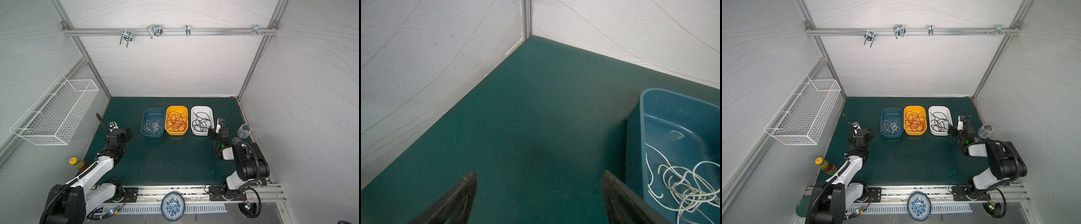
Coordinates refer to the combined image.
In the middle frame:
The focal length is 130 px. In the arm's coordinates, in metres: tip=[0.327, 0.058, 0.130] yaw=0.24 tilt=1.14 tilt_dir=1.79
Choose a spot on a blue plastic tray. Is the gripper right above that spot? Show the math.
Blue plastic tray: at (635, 147)
Going straight down, the gripper lands at: (533, 198)
Offset right in the image ≈ 0.154 m
Offset up in the image ≈ 0.055 m
Image right, in the arm's axes = (cos(yaw), sin(yaw)) = (cos(0.24), sin(0.24)) = (0.971, 0.238)
Image up, in the arm's axes = (-sin(yaw), cos(yaw)) = (-0.238, 0.971)
Move = offset right · image right + offset up · image up = 0.154 · (0.971, 0.238) + 0.055 · (-0.238, 0.971) = (0.136, 0.090) m
New position = tip + move = (0.327, 0.058) + (0.136, 0.090) = (0.463, 0.148) m
Distance to move = √(0.136² + 0.090²) = 0.163 m
Lined up (within 0.02 m)? 0.163 ≥ 0.02, so no
